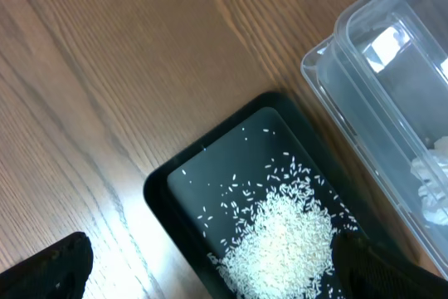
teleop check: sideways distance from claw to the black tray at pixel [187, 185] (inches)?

1.0 in to the left

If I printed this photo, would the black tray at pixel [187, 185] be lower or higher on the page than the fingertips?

higher

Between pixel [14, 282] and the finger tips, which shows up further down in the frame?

pixel [14, 282]

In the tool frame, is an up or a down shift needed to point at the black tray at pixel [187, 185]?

down

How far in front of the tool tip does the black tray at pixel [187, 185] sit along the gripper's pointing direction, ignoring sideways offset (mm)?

202 mm

